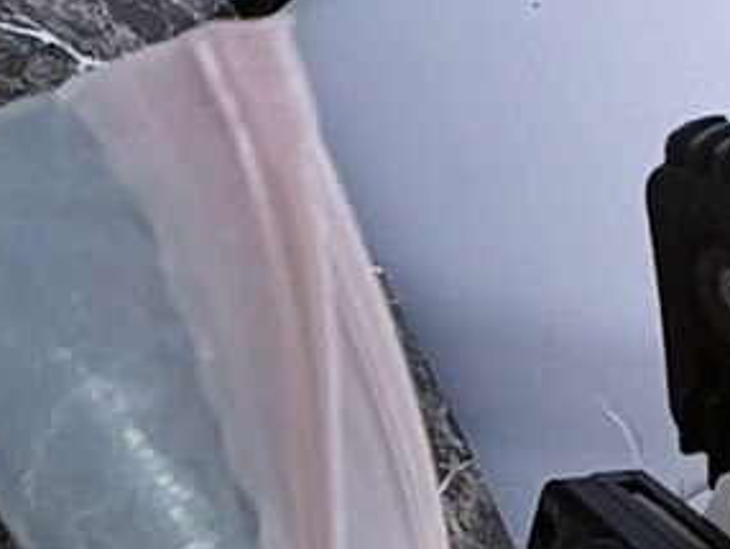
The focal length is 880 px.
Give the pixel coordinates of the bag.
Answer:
(113, 414)

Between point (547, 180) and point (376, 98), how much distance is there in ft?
0.602

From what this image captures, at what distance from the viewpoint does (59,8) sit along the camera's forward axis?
0.528 metres

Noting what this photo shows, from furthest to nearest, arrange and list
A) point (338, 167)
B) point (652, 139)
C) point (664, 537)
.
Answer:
point (338, 167), point (652, 139), point (664, 537)

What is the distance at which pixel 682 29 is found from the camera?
0.707 m

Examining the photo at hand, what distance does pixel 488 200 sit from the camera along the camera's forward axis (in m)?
0.775

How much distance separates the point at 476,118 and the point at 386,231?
0.435 feet

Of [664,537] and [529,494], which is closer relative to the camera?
[664,537]

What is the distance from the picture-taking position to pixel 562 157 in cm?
74.8

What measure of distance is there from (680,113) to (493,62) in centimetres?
17.3

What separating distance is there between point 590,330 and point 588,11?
0.276 meters

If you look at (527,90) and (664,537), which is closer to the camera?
(664,537)

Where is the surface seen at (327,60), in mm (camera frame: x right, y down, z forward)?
(-32, -211, 850)

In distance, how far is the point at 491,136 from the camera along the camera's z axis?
77.7cm

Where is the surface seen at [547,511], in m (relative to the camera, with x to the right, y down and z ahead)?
(0.039, 0.048, 0.176)

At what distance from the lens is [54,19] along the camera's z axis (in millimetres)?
517

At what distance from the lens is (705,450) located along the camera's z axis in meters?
0.134

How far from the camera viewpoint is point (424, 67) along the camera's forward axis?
80.7 cm
